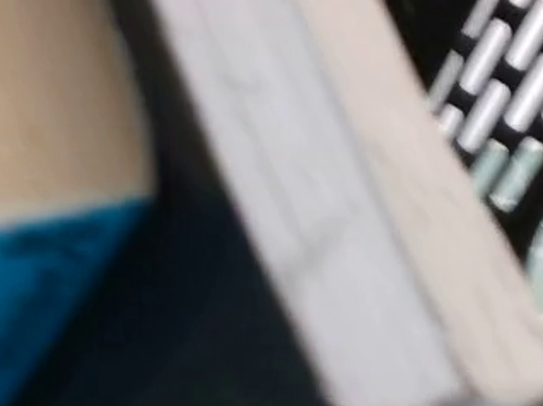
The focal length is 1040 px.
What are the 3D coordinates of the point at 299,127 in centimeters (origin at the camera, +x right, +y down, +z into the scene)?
(0.3, -0.8, 10.5)

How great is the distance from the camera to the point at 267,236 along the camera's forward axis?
3.88 inches

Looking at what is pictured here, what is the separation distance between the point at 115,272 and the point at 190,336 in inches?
0.55

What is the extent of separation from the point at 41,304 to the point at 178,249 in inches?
0.72

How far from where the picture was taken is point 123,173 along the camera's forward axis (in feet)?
0.343

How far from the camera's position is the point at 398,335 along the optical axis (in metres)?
0.095

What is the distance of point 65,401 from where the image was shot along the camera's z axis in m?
0.126

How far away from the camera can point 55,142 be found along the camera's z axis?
0.341 feet

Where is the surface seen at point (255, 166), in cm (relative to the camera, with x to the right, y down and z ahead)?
(-0.2, -0.4, 10.2)

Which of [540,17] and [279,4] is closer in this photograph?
[279,4]

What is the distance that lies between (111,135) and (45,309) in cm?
2.2

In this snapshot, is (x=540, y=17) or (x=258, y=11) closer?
(x=258, y=11)

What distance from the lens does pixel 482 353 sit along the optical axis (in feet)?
0.320

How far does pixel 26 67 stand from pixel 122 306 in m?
0.028

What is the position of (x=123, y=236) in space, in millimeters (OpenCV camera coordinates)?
(-16, 4, 110)

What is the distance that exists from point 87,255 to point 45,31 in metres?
0.025

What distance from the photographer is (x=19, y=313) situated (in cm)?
11.3

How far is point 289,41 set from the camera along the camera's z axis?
0.364ft

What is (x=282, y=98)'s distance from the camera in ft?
0.350

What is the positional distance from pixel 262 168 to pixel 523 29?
0.247 m
